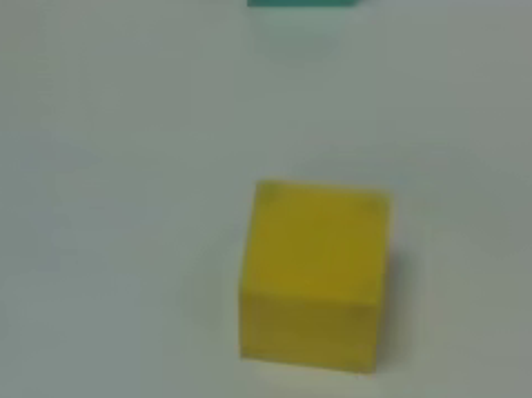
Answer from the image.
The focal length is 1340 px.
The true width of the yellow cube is 4 centimetres.
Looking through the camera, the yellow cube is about 38 centimetres away.
